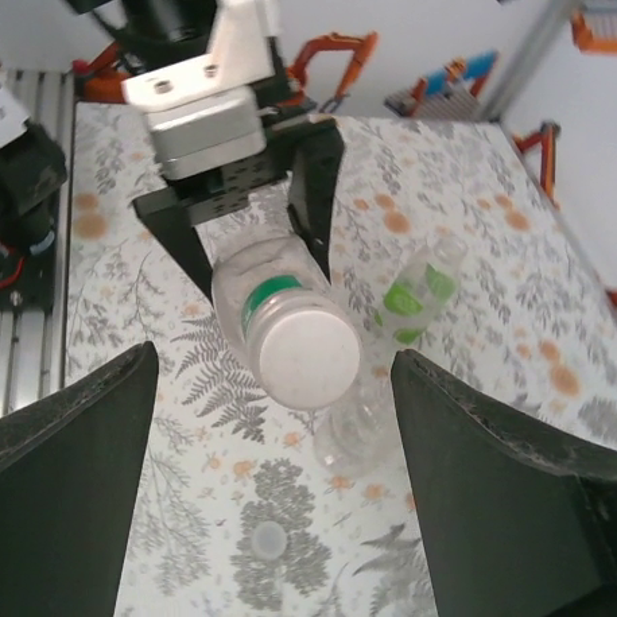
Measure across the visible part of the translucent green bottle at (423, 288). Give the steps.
Physical size ~ 5.5 cm
Edges: (402, 271), (444, 305)
Size in pixels = sqrt((444 - 402)**2 + (305 - 271)**2) = 54 px
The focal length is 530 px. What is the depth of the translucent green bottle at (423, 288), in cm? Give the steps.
Distance from the camera = focal length * physical size / size in pixels = 530 * 5.5 / 54 = 54.0 cm
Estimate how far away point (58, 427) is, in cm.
8.8
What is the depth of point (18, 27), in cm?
71.9
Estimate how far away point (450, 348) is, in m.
0.640
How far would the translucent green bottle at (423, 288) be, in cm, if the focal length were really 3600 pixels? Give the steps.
Distance from the camera = focal length * physical size / size in pixels = 3600 * 5.5 / 54 = 366.7 cm
